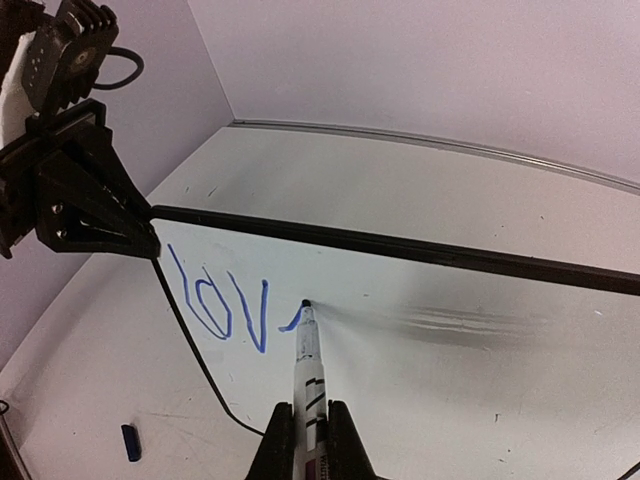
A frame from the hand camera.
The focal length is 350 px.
From where the picture was taken, the spot at pixel (x=371, y=31) is about 18.0 inches away.
The estimated depth of the spot at pixel (x=460, y=33) from the camera is 15.3 inches.
Between the spot at pixel (x=137, y=199) and the spot at pixel (x=578, y=192), the one closer to the camera is the spot at pixel (x=137, y=199).
